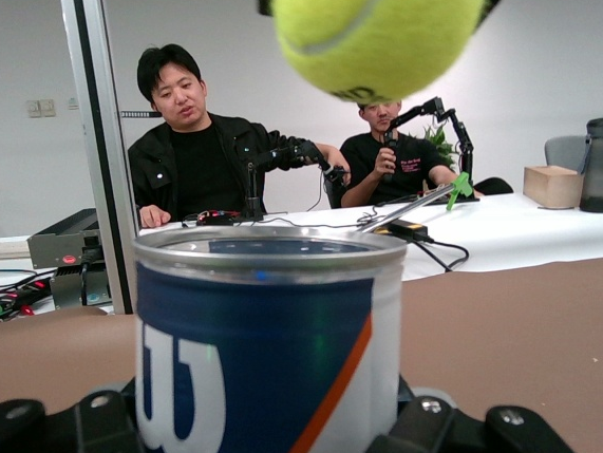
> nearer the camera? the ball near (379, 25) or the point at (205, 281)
Between the ball near (379, 25) and the point at (205, 281), the one closer to the camera is the point at (205, 281).
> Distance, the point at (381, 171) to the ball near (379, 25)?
The 3D distance between the point at (381, 171) and the ball near (379, 25) comes to 158.6 cm.
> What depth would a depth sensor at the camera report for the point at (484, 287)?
Seen from the camera, the point at (484, 287) lies at a depth of 59.9 cm.
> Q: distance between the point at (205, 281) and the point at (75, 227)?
The real-world distance between the point at (205, 281) and the point at (75, 227) is approximately 67.7 cm.
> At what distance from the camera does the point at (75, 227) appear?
Measured from the camera, the point at (75, 227) is 66.5 cm away.
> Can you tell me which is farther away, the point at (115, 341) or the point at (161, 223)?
Between the point at (115, 341) and the point at (161, 223), the greater distance from the camera belongs to the point at (161, 223).
